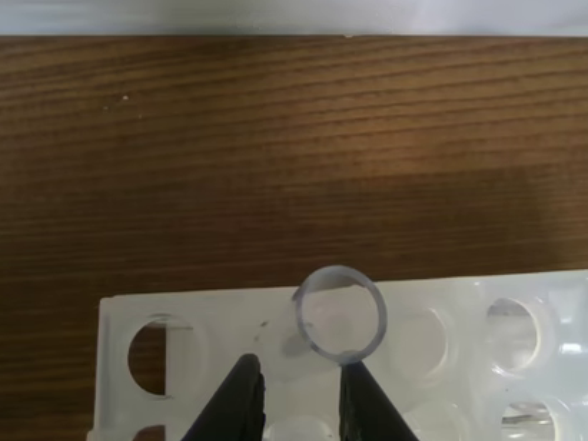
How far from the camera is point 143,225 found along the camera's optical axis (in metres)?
0.212

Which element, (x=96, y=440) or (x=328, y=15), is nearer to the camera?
(x=96, y=440)

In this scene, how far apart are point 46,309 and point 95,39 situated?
137mm

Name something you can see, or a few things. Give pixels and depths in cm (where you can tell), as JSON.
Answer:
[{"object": "rack", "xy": [452, 348], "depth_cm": 11.6}, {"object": "clear test tube", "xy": [339, 314]}]

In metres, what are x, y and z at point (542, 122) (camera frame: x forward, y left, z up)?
(0.242, -0.132, 0.052)

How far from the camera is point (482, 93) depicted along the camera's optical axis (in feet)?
0.803

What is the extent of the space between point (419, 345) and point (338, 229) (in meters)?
0.105

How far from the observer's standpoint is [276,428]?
4.29 inches

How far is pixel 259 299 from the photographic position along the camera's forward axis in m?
0.114

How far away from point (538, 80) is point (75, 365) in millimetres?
269

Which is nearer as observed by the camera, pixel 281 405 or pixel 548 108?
pixel 281 405

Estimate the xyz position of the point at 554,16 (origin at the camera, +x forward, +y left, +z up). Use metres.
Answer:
(0.247, -0.142, 0.111)

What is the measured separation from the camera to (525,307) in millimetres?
120

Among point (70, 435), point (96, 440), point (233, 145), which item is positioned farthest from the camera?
point (233, 145)

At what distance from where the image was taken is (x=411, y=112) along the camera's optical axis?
9.34 inches

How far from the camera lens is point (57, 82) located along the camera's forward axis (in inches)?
9.00

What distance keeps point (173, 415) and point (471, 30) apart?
0.244 m

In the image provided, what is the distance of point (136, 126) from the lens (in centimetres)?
22.5
